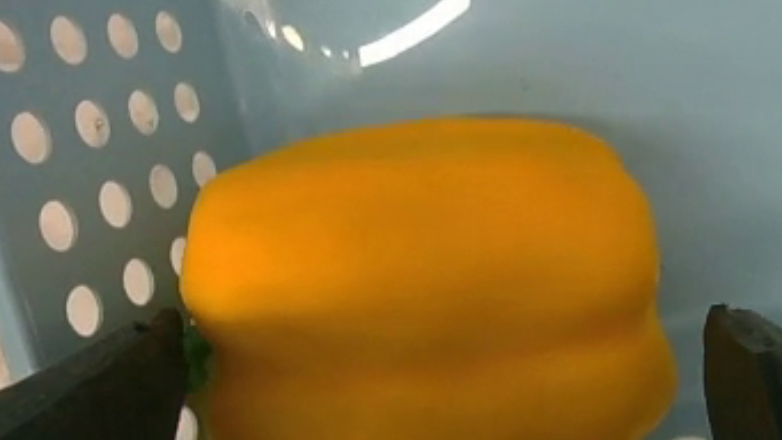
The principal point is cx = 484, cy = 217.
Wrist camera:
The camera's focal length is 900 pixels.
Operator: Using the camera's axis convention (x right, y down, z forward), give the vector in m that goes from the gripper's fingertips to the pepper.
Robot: (-0.003, -0.010, -0.010)
